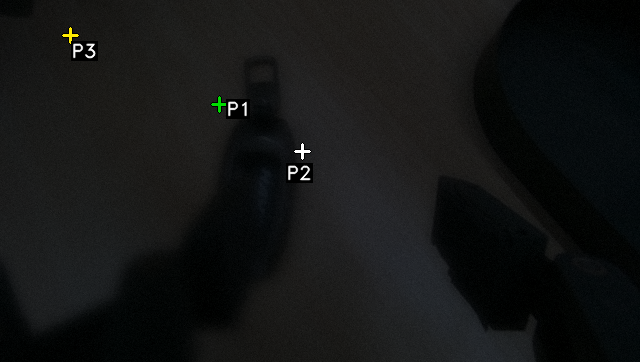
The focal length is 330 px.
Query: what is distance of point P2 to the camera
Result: 19.6 cm
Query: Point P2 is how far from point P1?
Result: 6.1 cm
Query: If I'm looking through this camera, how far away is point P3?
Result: 21.9 cm
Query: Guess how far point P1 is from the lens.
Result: 20.5 cm
